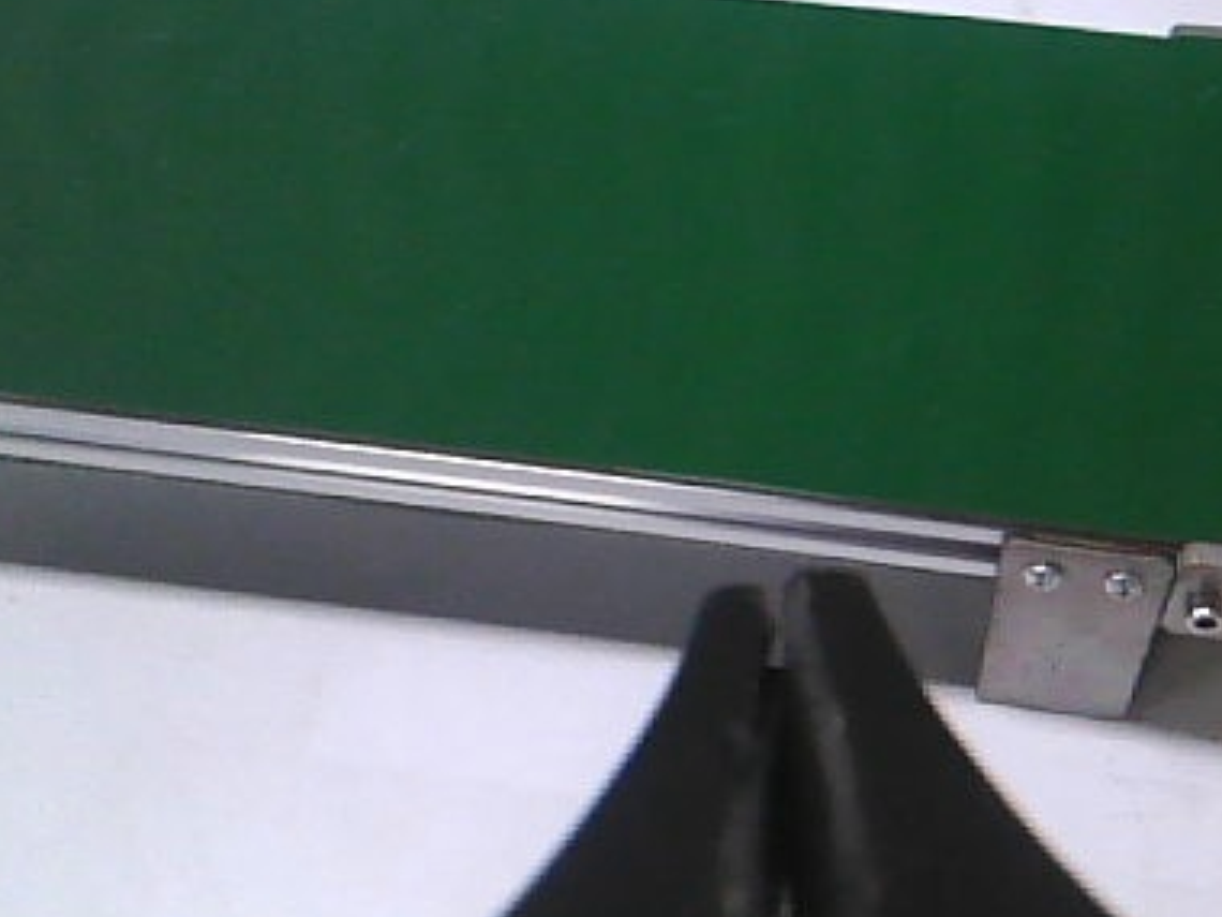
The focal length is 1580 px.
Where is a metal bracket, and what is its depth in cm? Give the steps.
Pixel: (1075, 606)
Edges: (990, 614), (1153, 638)
Size in the image = √((1153 - 990)² + (638 - 614)²) = 165 px
Real size ≈ 3.3 cm
Depth = focal length × real size / size in the image = 1580 × 3.3 / 165 = 31.6 cm
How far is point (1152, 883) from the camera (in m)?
0.335
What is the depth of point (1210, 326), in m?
0.343
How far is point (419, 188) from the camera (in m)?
0.369
